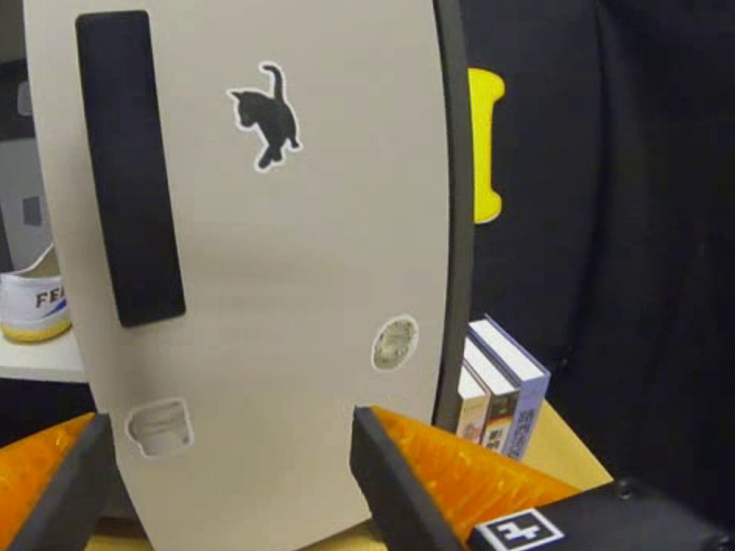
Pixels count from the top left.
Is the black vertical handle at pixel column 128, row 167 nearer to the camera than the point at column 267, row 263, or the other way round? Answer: black vertical handle at pixel column 128, row 167
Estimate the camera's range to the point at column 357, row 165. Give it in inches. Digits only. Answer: 11.9
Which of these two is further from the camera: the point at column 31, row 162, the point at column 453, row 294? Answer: point at column 31, row 162
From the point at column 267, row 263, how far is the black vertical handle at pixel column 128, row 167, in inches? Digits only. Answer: 4.1
